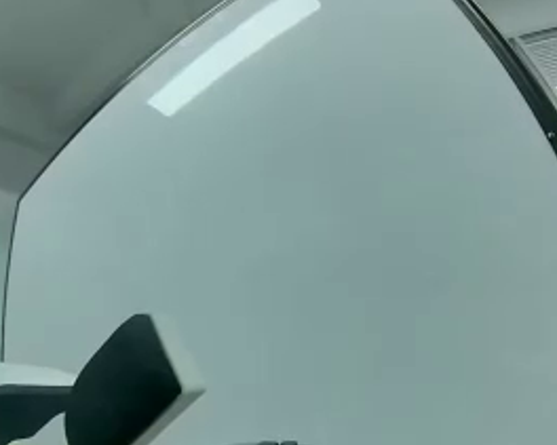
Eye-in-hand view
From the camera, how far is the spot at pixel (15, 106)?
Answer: 210.0 cm.
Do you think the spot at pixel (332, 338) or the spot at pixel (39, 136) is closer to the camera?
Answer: The spot at pixel (332, 338).
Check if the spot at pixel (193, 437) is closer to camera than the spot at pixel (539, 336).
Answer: No.
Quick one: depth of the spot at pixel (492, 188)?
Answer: 22.6 cm.
